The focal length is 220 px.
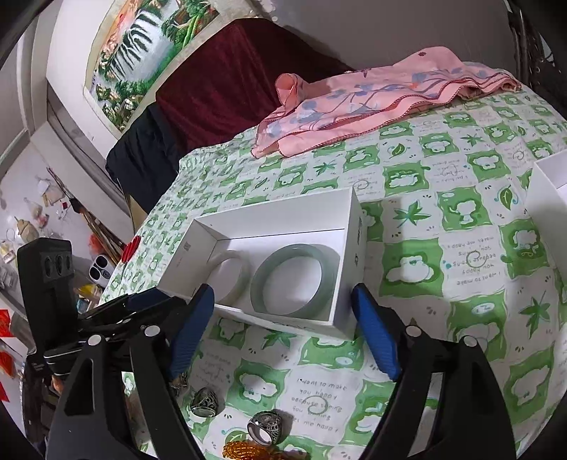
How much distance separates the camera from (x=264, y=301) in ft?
0.57

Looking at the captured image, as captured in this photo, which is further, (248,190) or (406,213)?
(248,190)

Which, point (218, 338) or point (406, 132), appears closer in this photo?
point (218, 338)

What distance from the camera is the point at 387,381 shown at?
0.09m

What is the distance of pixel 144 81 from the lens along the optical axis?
0.65 metres

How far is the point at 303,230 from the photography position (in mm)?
197

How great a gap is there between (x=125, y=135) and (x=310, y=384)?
3.860 feet

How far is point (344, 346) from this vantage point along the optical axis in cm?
12.1

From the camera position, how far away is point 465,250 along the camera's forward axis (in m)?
0.11

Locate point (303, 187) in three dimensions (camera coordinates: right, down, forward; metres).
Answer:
(0.026, -0.053, 0.252)

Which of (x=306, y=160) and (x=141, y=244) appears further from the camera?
(x=141, y=244)

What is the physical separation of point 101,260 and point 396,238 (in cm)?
287.1

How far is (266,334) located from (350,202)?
0.378ft

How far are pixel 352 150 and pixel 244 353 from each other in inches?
9.83

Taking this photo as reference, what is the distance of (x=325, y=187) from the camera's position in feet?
0.76

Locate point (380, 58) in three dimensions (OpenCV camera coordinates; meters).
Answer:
(0.285, -0.502, 0.428)

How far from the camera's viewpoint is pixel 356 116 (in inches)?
10.51

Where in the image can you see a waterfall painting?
(142, 45)
